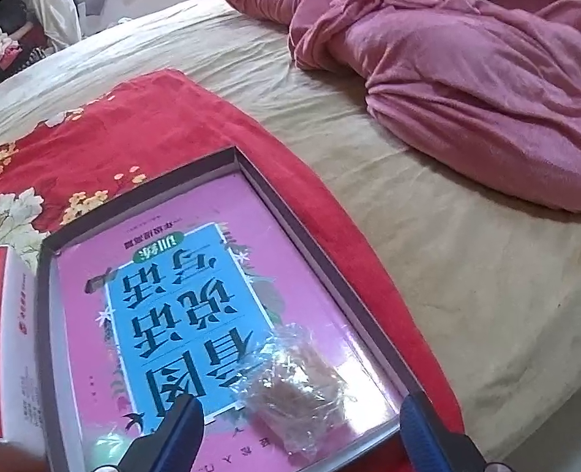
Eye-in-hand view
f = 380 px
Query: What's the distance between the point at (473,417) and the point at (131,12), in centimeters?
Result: 299.8 centimeters
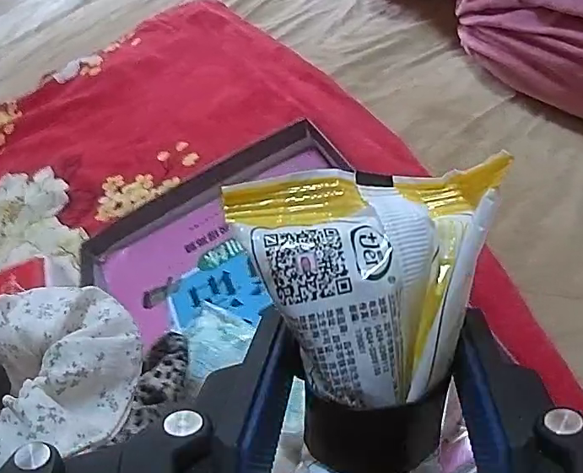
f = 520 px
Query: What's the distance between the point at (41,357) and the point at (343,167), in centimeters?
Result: 26.7 centimeters
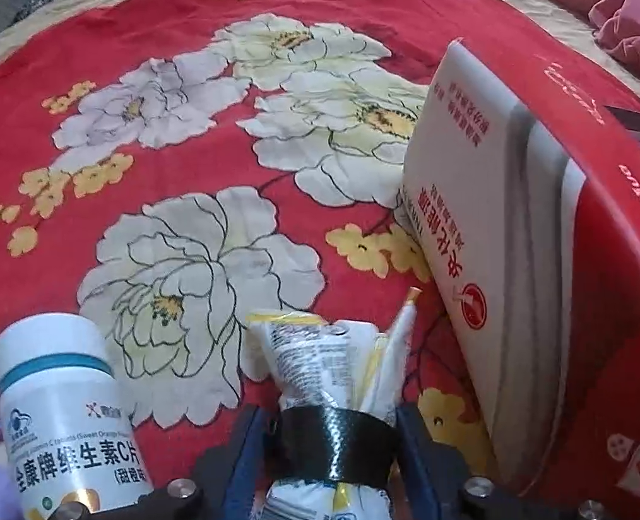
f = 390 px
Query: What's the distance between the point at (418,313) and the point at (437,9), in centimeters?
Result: 42.1 centimeters
